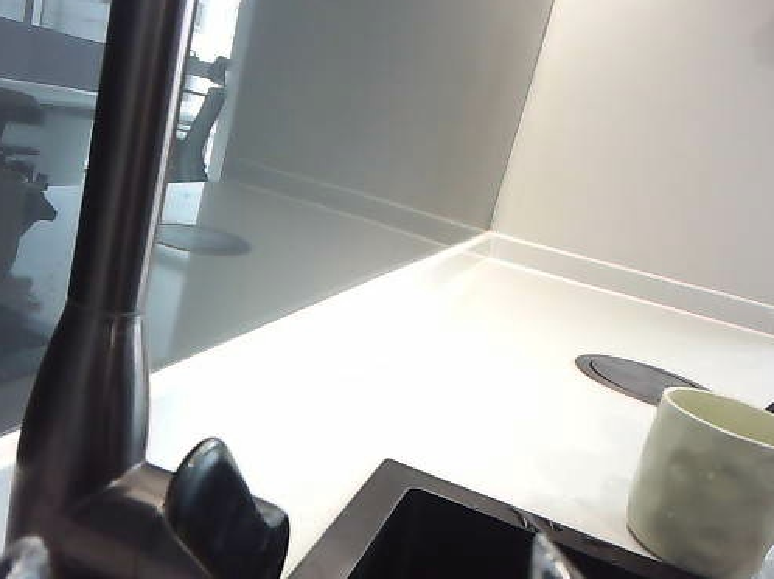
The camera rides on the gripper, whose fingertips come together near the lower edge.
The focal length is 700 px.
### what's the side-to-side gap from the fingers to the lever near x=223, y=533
Left 2.4 cm.

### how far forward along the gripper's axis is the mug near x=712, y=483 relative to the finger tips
About 24.5 cm.

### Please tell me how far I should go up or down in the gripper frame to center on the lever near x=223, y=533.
Down 6.3 cm.

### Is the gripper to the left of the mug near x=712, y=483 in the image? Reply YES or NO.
YES.

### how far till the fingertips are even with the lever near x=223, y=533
About 6.1 cm.

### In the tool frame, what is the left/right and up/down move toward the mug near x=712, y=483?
Right 21.8 cm and down 22.4 cm.

